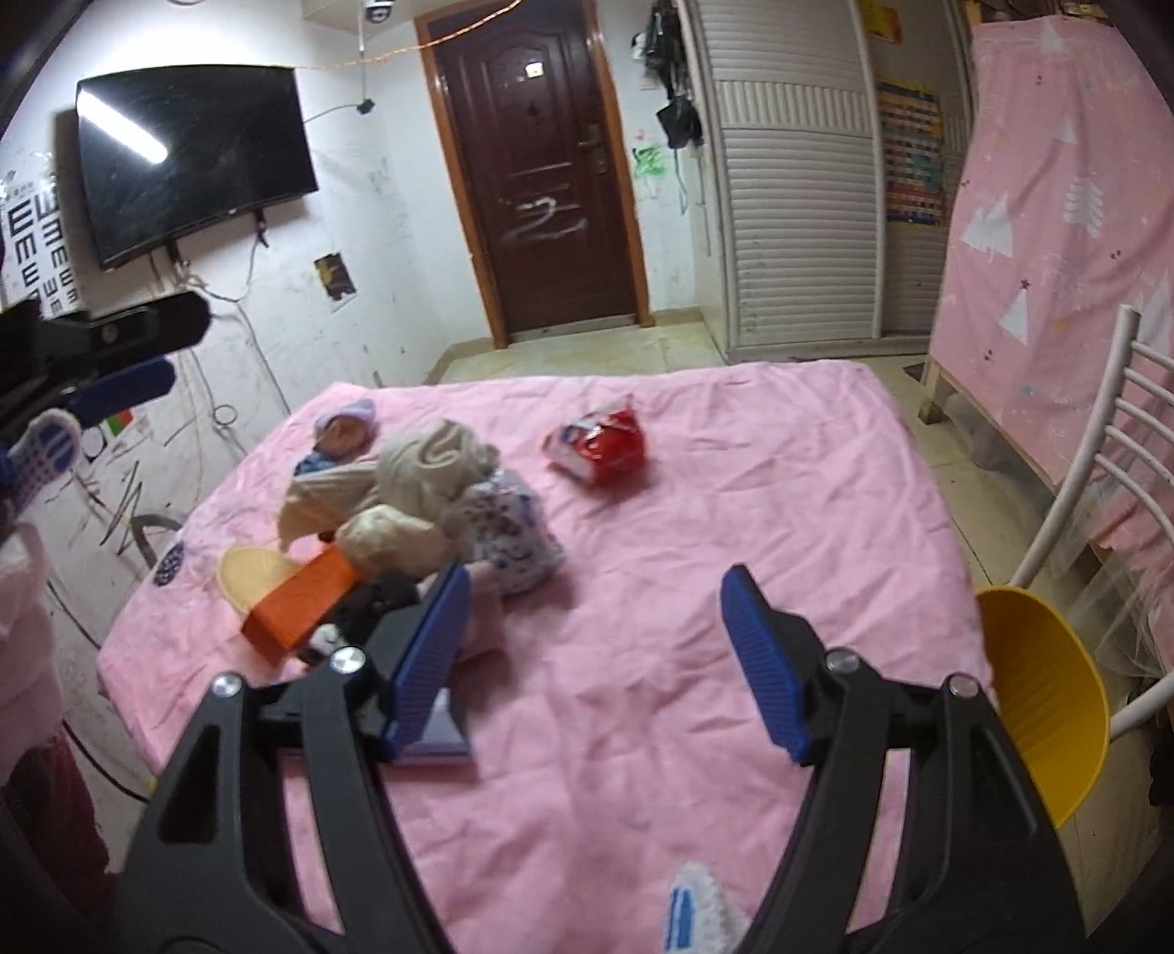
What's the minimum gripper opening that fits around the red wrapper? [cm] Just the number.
5.7
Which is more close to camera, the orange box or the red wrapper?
orange box
